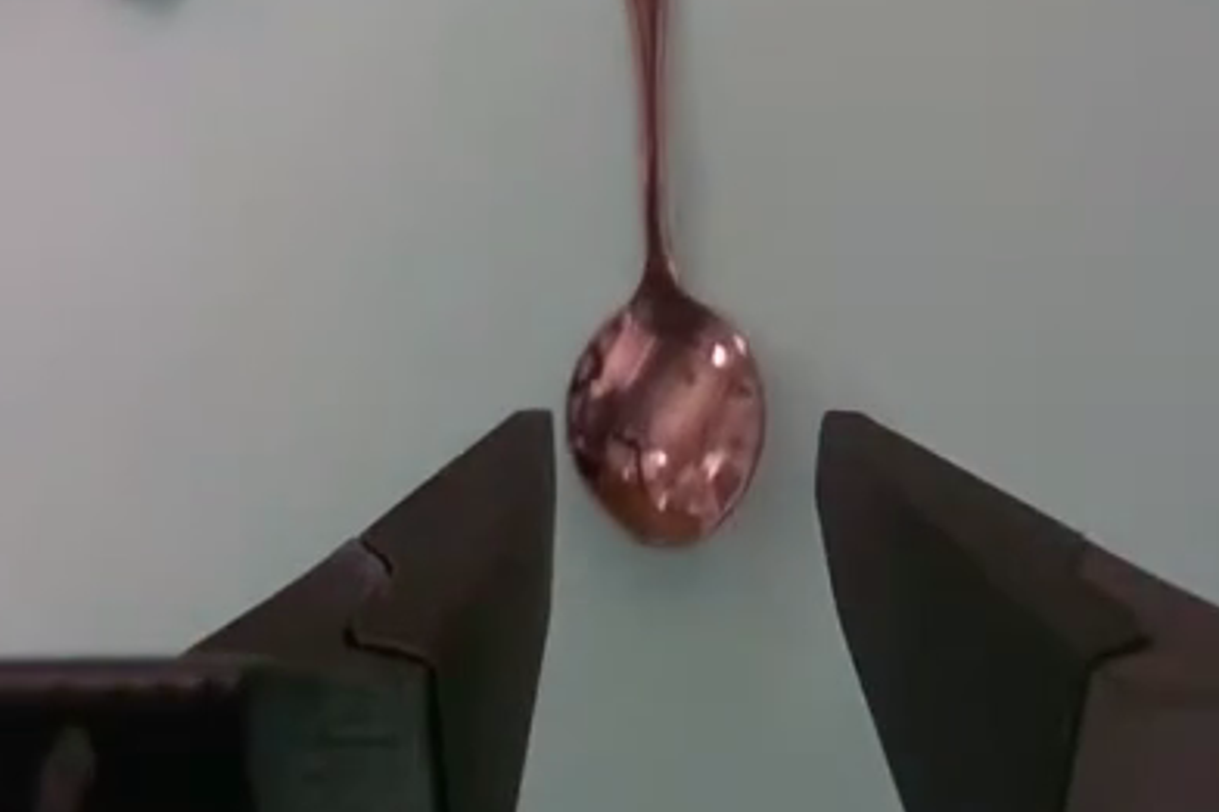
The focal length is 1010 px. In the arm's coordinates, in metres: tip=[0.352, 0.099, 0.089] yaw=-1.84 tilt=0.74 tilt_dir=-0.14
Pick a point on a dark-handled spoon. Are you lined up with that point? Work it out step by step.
Dark-handled spoon: at (667, 402)
Going straight down, the gripper lands at: (707, 548)
Error right in the picture ~ -0.007 m
Error up in the picture ~ 0.024 m
Picture right, in the arm's axes = (cos(yaw), sin(yaw)) = (cos(-1.84), sin(-1.84)) = (-0.266, -0.964)
Picture up, in the arm's axes = (-sin(yaw), cos(yaw)) = (0.964, -0.266)
Move = error right * picture right + error up * picture up = -0.007 * (-0.266, -0.964) + 0.024 * (0.964, -0.266) = (0.025, 0.000) m
Goal = tip + move = (0.352, 0.099) + (0.025, 0.000) = (0.377, 0.099) m
Length of the move = sqrt(0.025**2 + 0.000**2) = 0.025 m
Lined up (within 0.02 m)? 0.025 >= 0.02, so no
